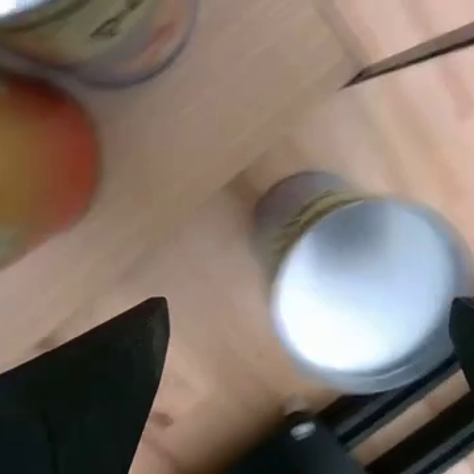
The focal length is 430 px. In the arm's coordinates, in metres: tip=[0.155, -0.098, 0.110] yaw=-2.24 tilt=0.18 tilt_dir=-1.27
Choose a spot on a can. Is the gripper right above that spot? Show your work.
Can: at (365, 296)
Spot straight below the gripper: (302, 282)
Error right in the picture ≈ 0.021 m
Error up in the picture ≈ -0.007 m
Picture right, in the arm's axes = (cos(yaw), sin(yaw)) = (cos(-2.24), sin(-2.24)) = (-0.620, -0.784)
Picture up, in the arm's axes = (-sin(yaw), cos(yaw)) = (0.784, -0.620)
Move = error right × picture right + error up × picture up = 0.021 × (-0.620, -0.784) + (-0.007) × (0.784, -0.620) = (-0.019, -0.012) m
Target = tip + move = (0.155, -0.098) + (-0.019, -0.012) = (0.136, -0.110) m
Length of the move = √((-0.019)² + (-0.012)²) = 0.022 m
Lined up (within 0.02 m)? 0.022 ≥ 0.02, so no
